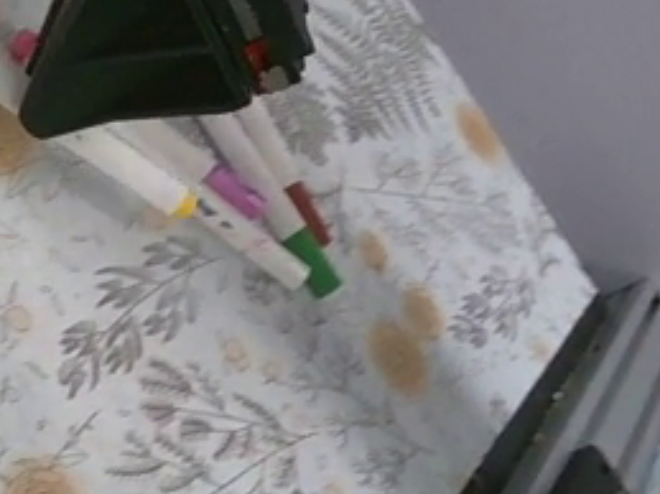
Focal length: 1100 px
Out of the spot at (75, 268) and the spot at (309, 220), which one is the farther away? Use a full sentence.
Given the spot at (75, 268) and the spot at (309, 220), the farther one from the lens is the spot at (309, 220).
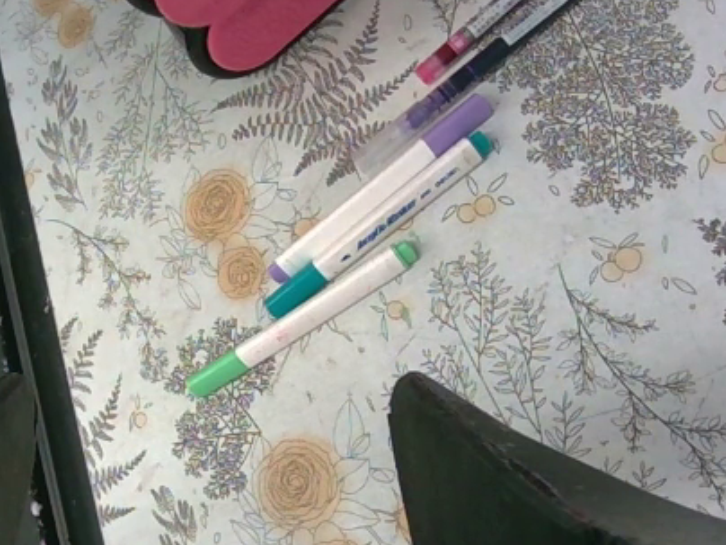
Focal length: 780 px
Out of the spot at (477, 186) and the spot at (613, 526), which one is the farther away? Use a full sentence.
Given the spot at (477, 186) and the spot at (613, 526), the farther one from the lens is the spot at (477, 186).
